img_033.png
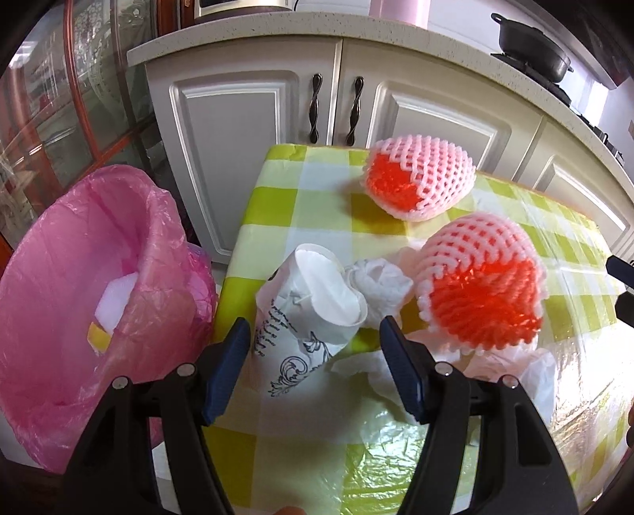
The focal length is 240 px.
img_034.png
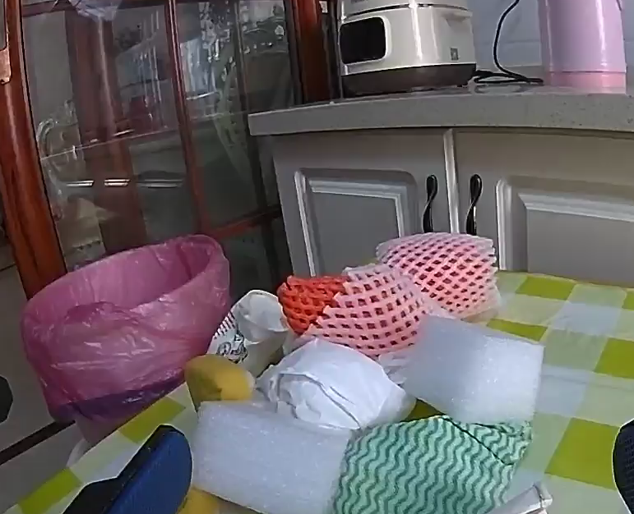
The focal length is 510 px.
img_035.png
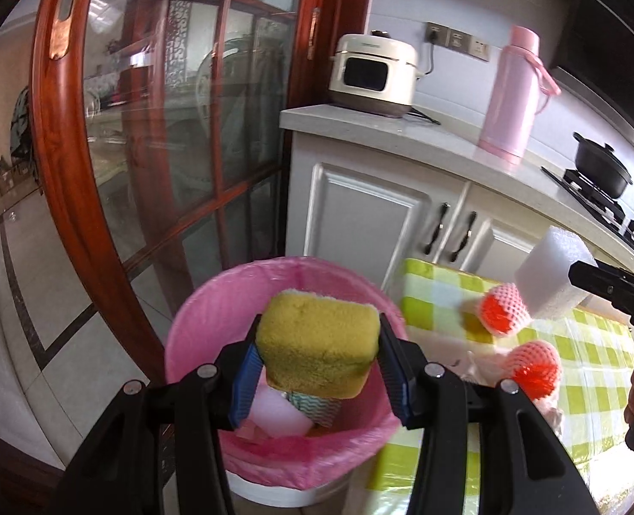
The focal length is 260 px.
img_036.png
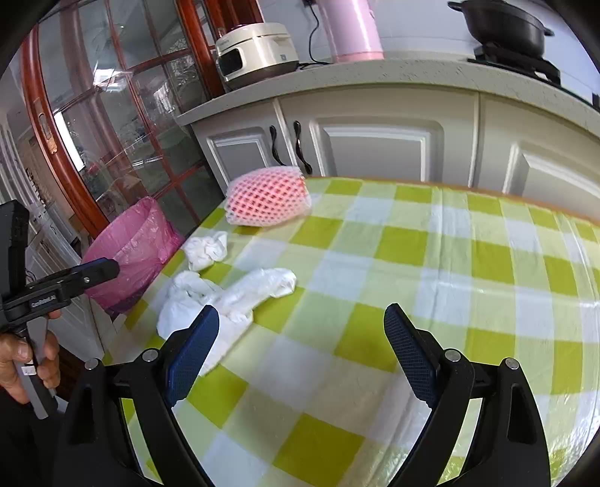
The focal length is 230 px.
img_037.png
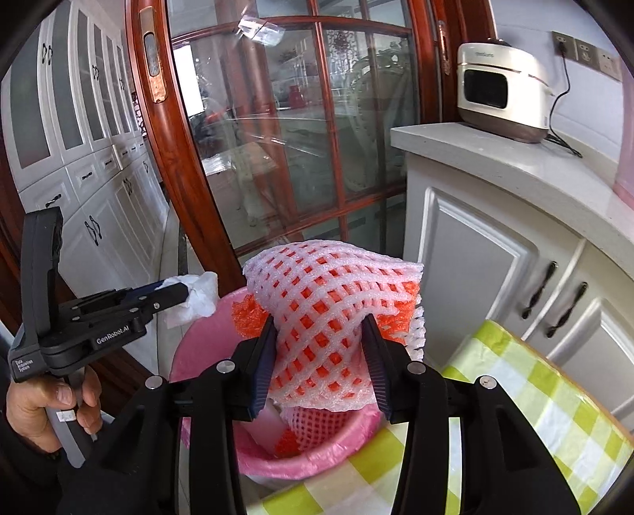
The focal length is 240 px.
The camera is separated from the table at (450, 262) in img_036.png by 21.2 cm.
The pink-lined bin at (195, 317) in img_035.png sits 25.7 cm from the camera.
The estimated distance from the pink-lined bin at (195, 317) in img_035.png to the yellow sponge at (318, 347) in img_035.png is 21.5 cm.
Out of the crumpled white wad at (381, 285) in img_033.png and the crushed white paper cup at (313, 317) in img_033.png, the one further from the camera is the crumpled white wad.
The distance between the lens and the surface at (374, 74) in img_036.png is 26.1 cm.
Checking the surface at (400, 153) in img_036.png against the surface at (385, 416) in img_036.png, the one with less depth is the surface at (385, 416) in img_036.png.
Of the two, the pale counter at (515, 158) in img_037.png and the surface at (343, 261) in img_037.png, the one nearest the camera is the surface at (343, 261) in img_037.png.
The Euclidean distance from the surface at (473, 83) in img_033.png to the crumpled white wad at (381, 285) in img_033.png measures 37.6 cm.
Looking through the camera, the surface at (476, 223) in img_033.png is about 11.9 cm away.
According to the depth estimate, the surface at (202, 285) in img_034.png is 48.4 cm from the camera.
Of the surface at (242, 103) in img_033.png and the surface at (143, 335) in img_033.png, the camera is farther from the surface at (242, 103) in img_033.png.
